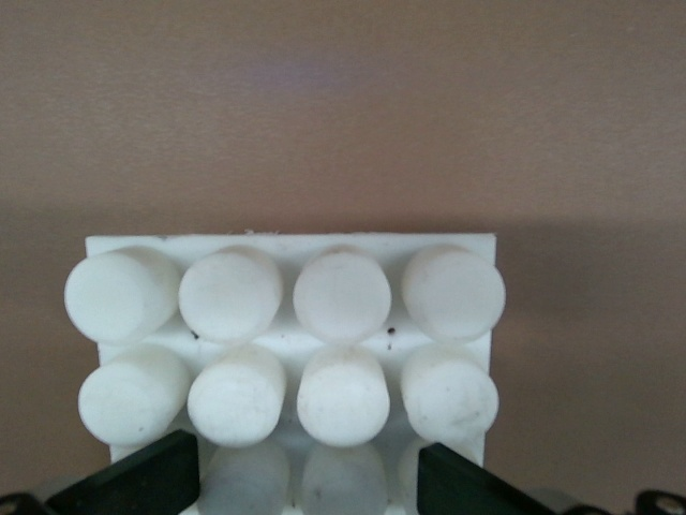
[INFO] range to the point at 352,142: 129 millimetres
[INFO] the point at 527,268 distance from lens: 136 millimetres
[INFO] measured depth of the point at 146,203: 131 millimetres
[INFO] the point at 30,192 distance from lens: 130 millimetres
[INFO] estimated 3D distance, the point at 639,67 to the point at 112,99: 162 millimetres
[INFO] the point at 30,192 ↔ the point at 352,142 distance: 103 millimetres
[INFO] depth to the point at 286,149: 129 millimetres
